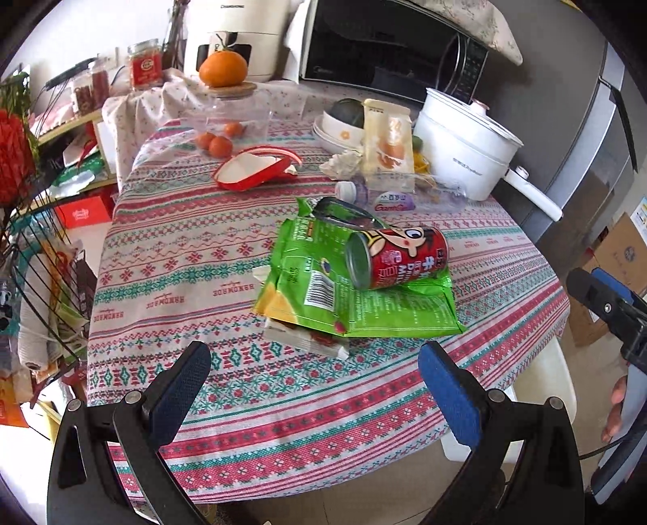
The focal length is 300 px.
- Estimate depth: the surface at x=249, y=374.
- 7.5 in or so.
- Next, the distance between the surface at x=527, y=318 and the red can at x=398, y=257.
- That's roughly 10.9 in.
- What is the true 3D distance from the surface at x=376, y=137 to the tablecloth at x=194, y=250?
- The distance is about 12.0 in.
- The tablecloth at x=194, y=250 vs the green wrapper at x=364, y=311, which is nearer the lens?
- I'd say the green wrapper.
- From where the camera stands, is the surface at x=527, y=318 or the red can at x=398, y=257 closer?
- It's the red can at x=398, y=257.
